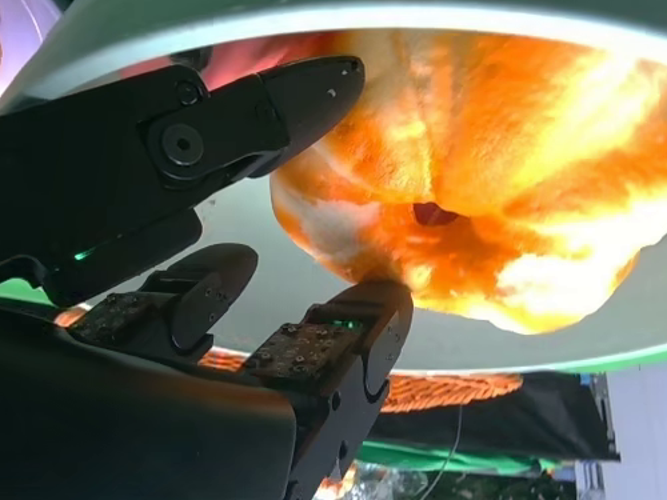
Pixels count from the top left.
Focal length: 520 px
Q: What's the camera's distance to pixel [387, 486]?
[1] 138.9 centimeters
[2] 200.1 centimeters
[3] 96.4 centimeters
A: 3
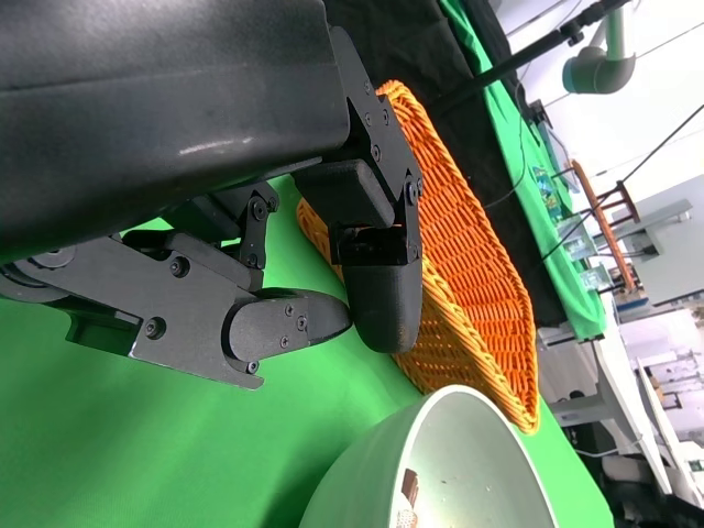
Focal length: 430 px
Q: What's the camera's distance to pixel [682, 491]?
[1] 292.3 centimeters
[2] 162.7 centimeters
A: 2
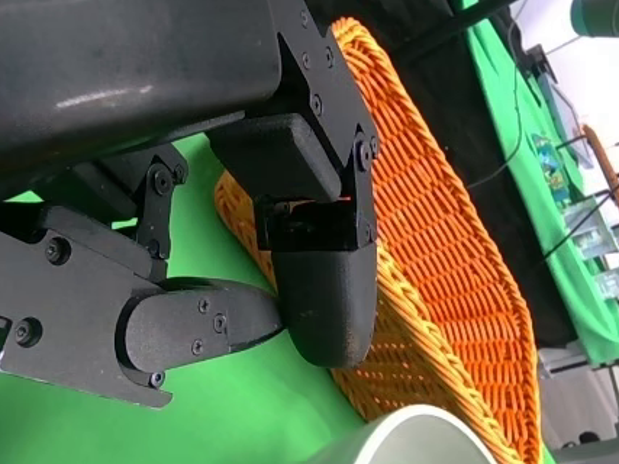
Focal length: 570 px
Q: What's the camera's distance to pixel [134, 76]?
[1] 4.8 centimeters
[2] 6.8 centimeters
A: 2
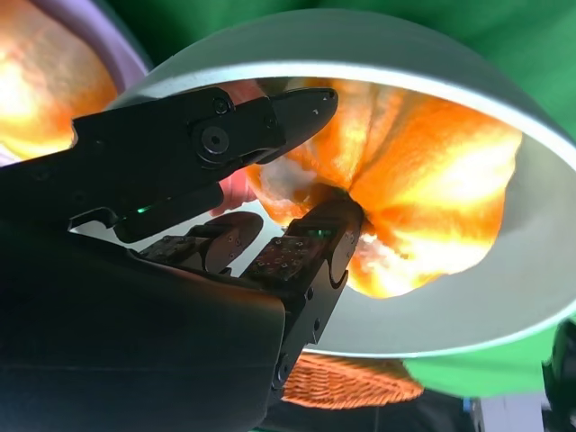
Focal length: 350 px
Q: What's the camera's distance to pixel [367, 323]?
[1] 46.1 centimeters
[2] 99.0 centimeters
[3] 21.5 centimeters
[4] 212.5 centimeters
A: 3
